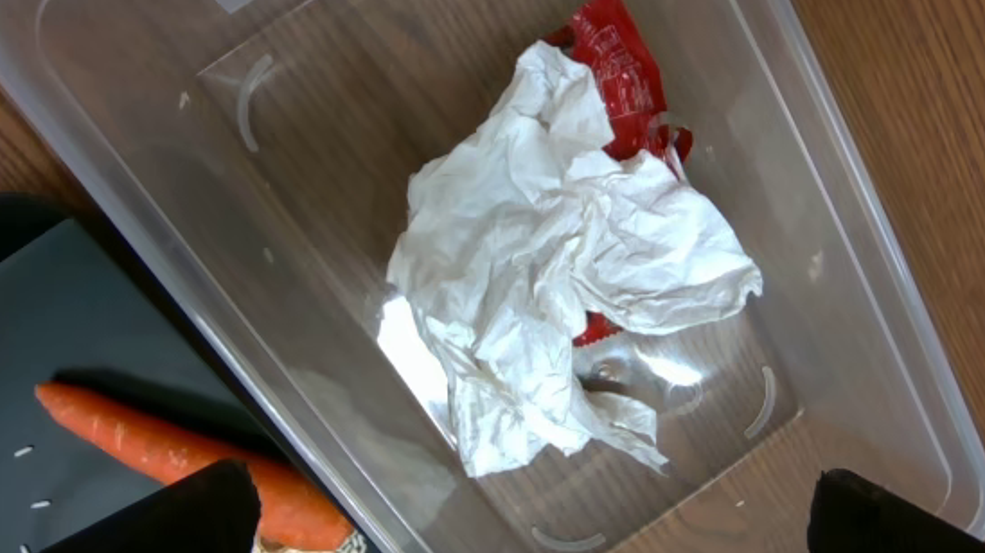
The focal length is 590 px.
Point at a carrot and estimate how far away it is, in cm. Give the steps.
Location: (160, 451)
Endpoints: (50, 382), (345, 538)
Size in the image = sqrt((345 - 50)^2 + (538 - 382)^2) = 334 px
Physical size ≈ 13.1 cm
Depth = focal length * physical size / size in the image = 590 * 13.1 / 334 = 23.1 cm
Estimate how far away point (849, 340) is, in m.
0.308
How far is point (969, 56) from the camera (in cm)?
29.4
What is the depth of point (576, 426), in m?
0.244
